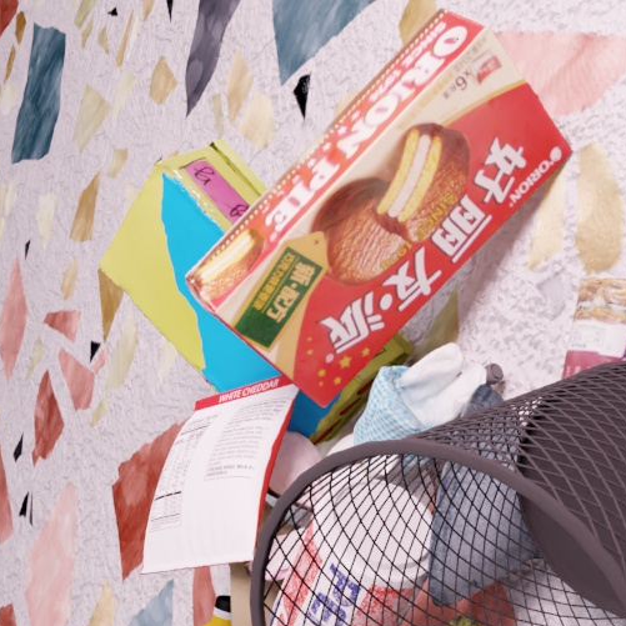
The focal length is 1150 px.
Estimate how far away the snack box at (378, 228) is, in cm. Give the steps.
Edges: (516, 67), (247, 344)
Real size ≈ 24.4 cm
Size in the image = √((516 − 247)² + (344 − 67)²) = 386 px
Depth = focal length × real size / size in the image = 1150 × 24.4 / 386 = 72.7 cm
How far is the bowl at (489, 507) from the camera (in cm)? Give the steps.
Edges: (472, 410), (479, 590)
Real size ≈ 10.7 cm
Size in the image = √((479 − 472)² + (590 − 410)²) = 180 px
Depth = focal length × real size / size in the image = 1150 × 10.7 / 180 = 68.4 cm
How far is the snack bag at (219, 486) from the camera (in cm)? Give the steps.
Edges: (294, 385), (144, 572)
Real size ≈ 16.8 cm
Size in the image = √((294 − 144)² + (572 − 385)²) = 240 px
Depth = focal length × real size / size in the image = 1150 × 16.8 / 240 = 80.5 cm
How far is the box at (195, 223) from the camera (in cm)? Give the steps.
Edges: (145, 179), (361, 405)
Real size ≈ 23.4 cm
Size in the image = √((361 − 145)² + (405 − 179)²) = 313 px
Depth = focal length × real size / size in the image = 1150 × 23.4 / 313 = 86.0 cm
